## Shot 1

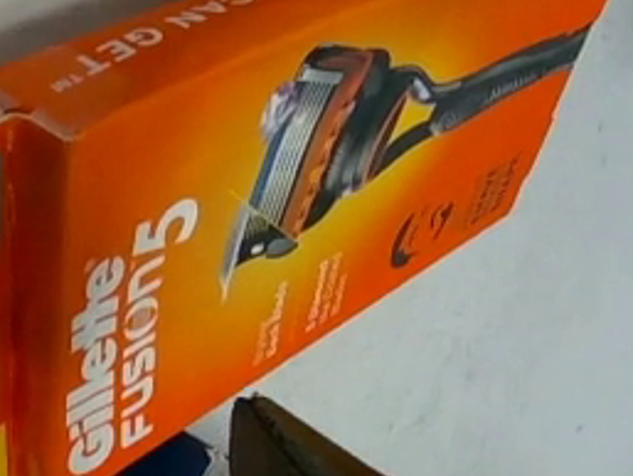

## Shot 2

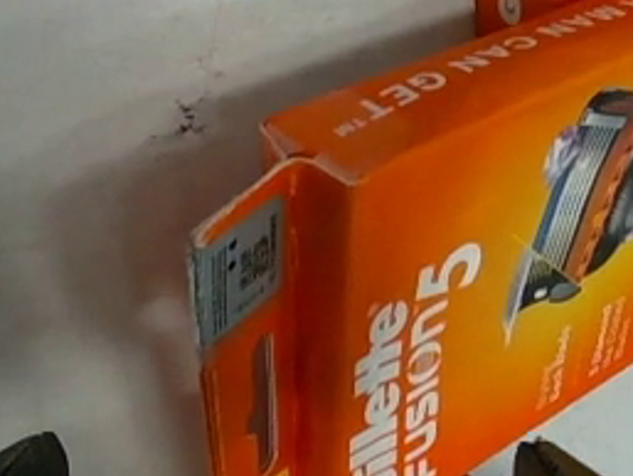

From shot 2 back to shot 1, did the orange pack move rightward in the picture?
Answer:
no
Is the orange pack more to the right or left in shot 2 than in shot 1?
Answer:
right
